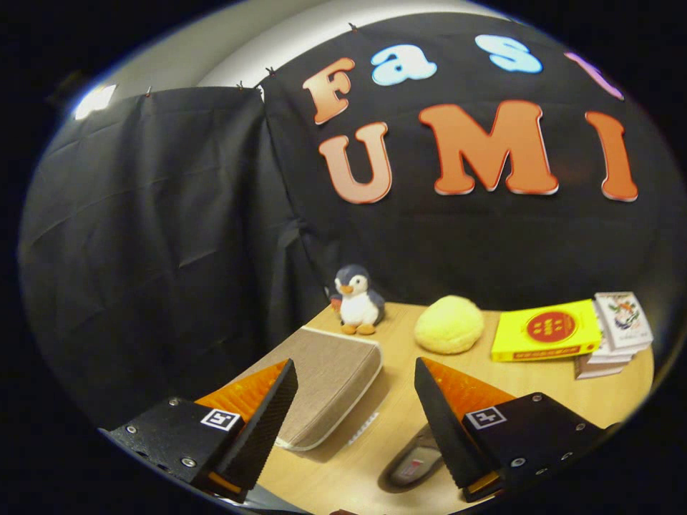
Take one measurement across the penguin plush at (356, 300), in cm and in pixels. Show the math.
True size ≈ 12.7 cm
Edge pixels: (339, 306), (378, 293)
Size in pixels = √((378 − 339)² + (306 − 293)²) = 41 px
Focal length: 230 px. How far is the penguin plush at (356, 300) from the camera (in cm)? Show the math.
Depth = focal length × true size ÷ size in pixels = 230 × 12.7 ÷ 41 = 71.2 cm
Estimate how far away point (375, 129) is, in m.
0.662
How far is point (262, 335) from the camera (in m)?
0.978
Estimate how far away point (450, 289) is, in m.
0.800
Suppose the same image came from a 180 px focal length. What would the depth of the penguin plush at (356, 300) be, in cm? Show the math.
Depth = focal length × true size ÷ size in pixels = 180 × 12.7 ÷ 41 = 55.8 cm
